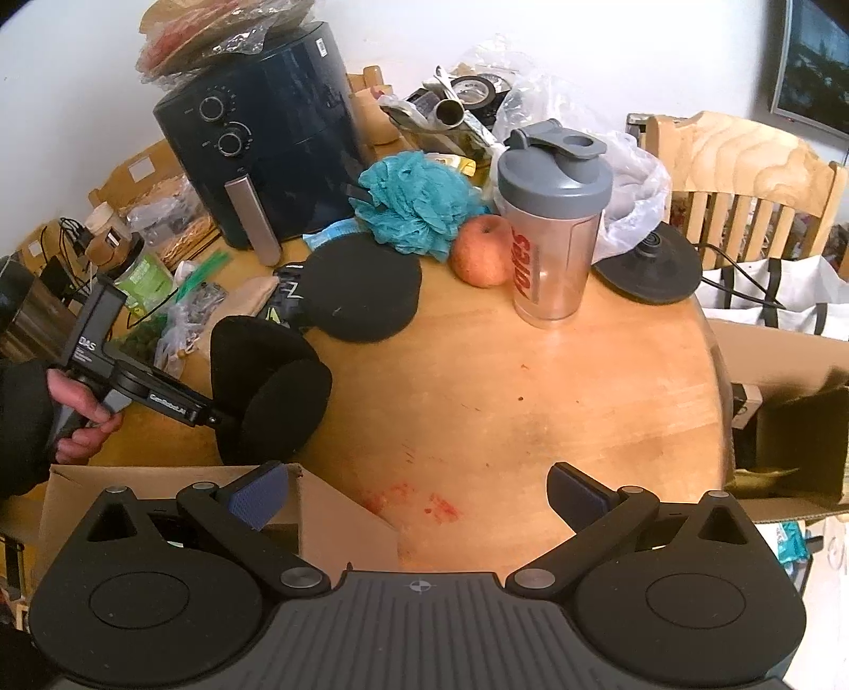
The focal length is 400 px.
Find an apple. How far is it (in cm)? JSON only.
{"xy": [482, 262], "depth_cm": 39.8}
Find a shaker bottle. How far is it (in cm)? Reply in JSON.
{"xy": [555, 185], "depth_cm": 24.7}
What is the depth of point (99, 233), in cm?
42.0
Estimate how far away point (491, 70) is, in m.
0.519
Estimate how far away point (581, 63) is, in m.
0.605
